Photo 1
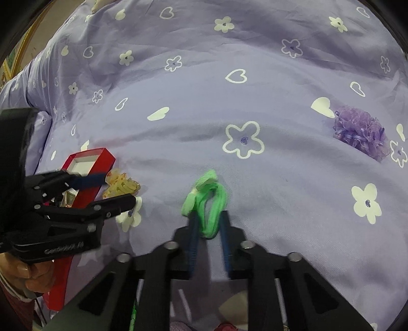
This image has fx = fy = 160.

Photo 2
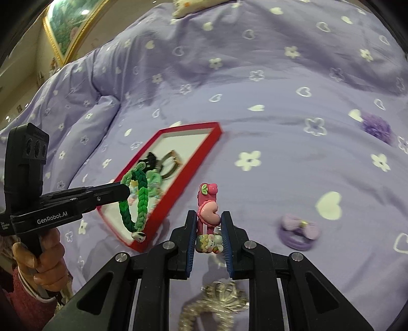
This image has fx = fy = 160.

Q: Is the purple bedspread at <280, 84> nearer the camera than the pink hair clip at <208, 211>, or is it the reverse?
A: The pink hair clip.
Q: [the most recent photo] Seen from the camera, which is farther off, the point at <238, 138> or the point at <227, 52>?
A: The point at <227, 52>.
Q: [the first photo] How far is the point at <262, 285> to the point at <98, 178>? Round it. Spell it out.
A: Eight inches.
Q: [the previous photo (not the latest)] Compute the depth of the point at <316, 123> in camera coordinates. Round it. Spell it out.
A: Six inches.
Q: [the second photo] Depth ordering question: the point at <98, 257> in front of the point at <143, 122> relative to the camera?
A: Yes.
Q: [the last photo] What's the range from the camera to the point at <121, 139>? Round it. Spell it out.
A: Twenty-one inches.
